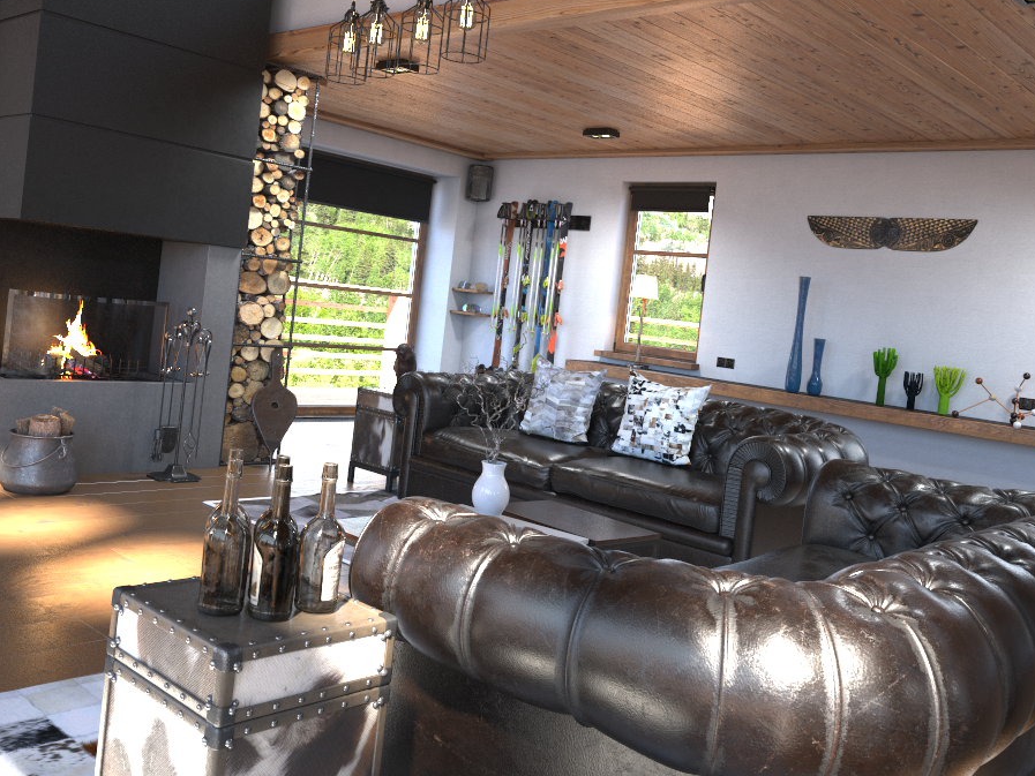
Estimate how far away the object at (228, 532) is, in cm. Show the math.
Opposite edges: (236, 448), (221, 615)
True size ~ 31.5 cm
Size in pixels = sqrt((236 - 221)**2 + (615 - 448)**2) = 168 px
Focal length ~ 1020 px
Distance = focal length * true size / size in pixels = 1020 * 31.5 / 168 = 191.2 cm
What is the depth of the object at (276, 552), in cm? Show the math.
Opposite edges: (279, 463), (269, 621)
True size ~ 29.7 cm
Size in pixels = sqrt((279 - 269)**2 + (621 - 463)**2) = 158 px
Distance = focal length * true size / size in pixels = 1020 * 29.7 / 158 = 191.7 cm
